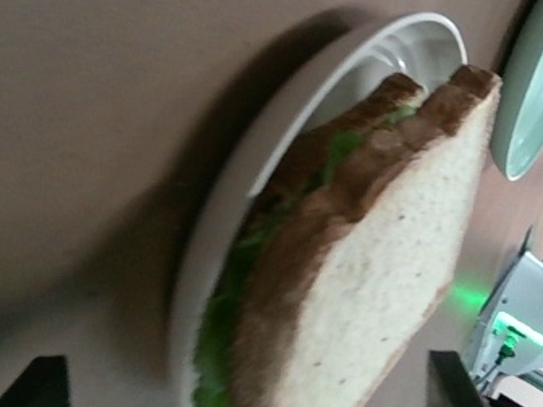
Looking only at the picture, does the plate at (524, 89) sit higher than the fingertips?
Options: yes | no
yes
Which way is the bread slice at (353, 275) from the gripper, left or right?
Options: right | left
right
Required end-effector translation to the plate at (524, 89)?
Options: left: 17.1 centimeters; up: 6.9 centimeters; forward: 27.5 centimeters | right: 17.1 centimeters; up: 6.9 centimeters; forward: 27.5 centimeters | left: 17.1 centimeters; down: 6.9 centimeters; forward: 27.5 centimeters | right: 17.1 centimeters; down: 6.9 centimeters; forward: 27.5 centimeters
right: 17.1 centimeters; up: 6.9 centimeters; forward: 27.5 centimeters
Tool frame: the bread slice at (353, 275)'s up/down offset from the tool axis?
up: 1.6 centimeters
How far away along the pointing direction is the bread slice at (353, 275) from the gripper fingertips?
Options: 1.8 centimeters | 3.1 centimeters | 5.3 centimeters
3.1 centimeters
